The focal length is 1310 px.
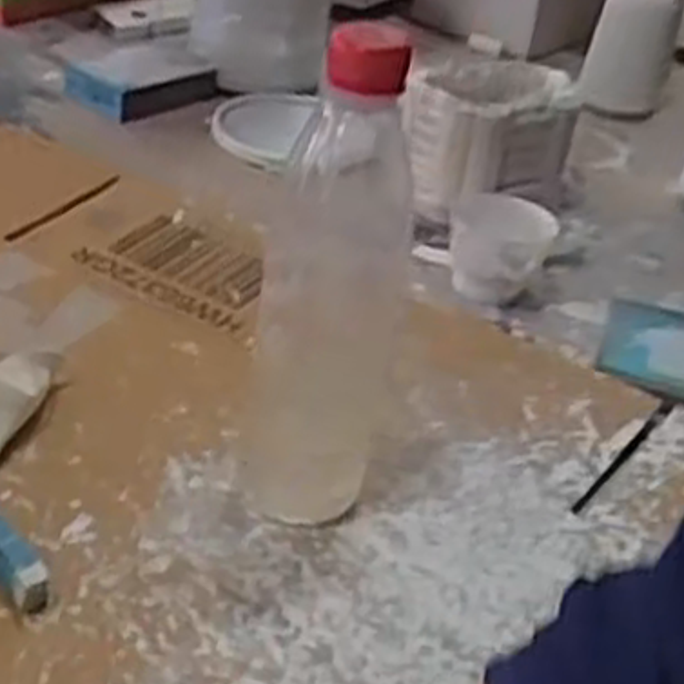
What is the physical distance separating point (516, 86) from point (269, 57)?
0.21m

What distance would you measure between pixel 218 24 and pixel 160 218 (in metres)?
0.25

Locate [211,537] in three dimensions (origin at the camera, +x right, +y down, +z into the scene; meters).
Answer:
(-0.060, 0.091, 0.600)

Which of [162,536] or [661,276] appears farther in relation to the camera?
[661,276]

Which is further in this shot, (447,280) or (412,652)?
(447,280)

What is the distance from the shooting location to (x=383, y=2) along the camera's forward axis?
132.3cm

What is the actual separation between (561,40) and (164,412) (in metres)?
0.70

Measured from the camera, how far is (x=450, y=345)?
2.511 ft

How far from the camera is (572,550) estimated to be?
24.89 inches

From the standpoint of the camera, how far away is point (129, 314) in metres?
0.75

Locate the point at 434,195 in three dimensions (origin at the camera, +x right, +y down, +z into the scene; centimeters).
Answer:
(5.9, -9.6, 90.5)

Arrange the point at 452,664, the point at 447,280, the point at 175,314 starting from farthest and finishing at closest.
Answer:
1. the point at 447,280
2. the point at 175,314
3. the point at 452,664

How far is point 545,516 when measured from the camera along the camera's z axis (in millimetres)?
651

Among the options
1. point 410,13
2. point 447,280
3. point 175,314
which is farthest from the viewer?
point 410,13

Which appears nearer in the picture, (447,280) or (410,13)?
(447,280)

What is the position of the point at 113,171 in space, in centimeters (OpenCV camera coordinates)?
(-15.3, -11.3, 88.2)

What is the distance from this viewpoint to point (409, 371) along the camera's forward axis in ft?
2.35

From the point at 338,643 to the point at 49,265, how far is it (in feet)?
1.11

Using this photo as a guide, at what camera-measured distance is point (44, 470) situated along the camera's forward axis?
0.62m

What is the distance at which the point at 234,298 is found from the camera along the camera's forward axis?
778 millimetres

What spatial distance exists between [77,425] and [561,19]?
72.5 cm

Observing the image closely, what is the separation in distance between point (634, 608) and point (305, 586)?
1.031 ft

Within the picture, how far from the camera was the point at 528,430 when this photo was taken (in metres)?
0.71
